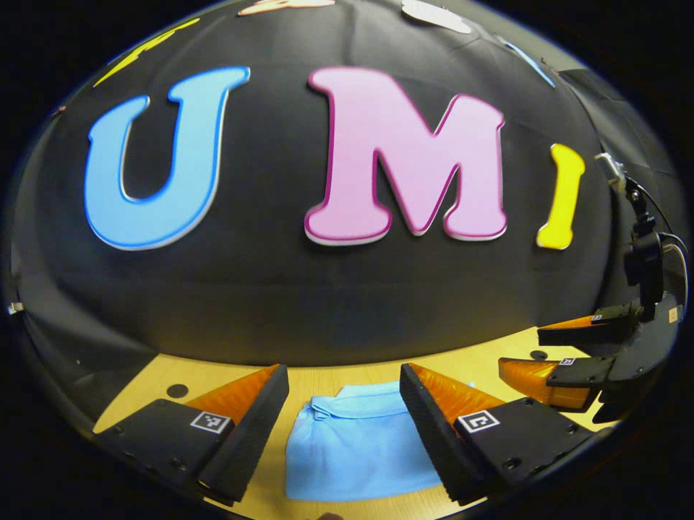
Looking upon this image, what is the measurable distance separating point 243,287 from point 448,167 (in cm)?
34.5

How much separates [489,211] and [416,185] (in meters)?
0.136

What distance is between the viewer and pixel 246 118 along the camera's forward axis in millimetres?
224

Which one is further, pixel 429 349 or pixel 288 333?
pixel 429 349

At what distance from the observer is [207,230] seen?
0.260 m

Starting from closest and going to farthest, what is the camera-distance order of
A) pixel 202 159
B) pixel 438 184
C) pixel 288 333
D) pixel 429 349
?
pixel 202 159 → pixel 438 184 → pixel 288 333 → pixel 429 349

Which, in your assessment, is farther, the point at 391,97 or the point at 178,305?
the point at 178,305

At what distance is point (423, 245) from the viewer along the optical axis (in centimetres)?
31.4

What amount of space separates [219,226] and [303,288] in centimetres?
14.9

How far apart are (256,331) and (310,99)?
39.3 cm

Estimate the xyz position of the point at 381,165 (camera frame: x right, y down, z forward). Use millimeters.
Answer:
(44, -136, 270)

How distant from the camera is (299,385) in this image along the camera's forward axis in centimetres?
37.0

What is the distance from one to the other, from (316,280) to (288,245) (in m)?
0.066

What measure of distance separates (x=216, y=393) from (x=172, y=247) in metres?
0.265

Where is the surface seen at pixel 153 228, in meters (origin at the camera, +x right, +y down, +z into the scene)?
(-0.266, -0.051, 0.233)

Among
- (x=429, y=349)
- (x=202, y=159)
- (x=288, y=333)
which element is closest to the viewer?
(x=202, y=159)

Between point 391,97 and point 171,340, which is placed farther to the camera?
point 171,340

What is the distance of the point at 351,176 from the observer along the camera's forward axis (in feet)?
0.877

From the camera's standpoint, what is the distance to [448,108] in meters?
0.253

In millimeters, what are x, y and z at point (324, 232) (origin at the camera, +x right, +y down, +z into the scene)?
(-28, -39, 281)

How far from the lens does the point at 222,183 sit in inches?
9.65

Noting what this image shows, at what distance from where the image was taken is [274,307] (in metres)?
0.316

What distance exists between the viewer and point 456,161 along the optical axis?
27.7cm
